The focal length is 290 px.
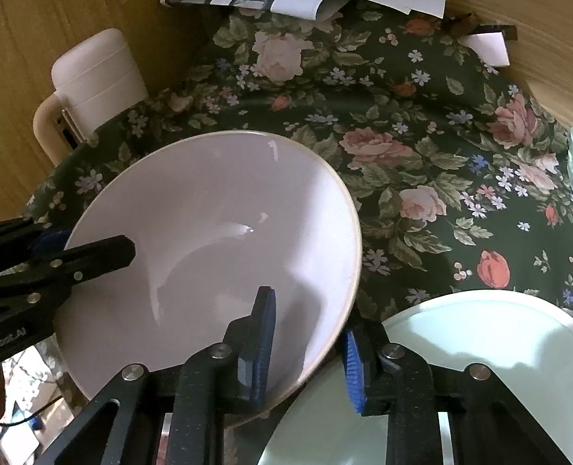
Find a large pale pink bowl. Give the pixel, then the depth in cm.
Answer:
[216,222], 17.5 cm

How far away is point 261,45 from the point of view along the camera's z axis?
0.230 meters

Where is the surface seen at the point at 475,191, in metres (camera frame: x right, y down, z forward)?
(0.146, -0.032, 0.187)

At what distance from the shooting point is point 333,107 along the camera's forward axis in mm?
261

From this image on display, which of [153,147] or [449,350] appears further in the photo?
[153,147]

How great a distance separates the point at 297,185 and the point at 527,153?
0.835 feet

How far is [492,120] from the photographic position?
20.1 cm

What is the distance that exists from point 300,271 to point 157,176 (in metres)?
0.106

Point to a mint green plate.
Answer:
[495, 361]

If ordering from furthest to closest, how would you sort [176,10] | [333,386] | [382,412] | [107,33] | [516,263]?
[176,10] → [107,33] → [516,263] → [333,386] → [382,412]

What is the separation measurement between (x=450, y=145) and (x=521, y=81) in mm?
153

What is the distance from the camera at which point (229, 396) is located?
65 millimetres

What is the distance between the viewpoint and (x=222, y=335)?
0.474 feet

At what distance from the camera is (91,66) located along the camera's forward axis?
0.170 metres

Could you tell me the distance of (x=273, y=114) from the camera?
267mm

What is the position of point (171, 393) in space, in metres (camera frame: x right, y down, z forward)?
(-0.032, 0.044, 0.065)

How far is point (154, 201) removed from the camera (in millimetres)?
169

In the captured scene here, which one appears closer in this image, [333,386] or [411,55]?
[333,386]

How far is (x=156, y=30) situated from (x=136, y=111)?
122 mm
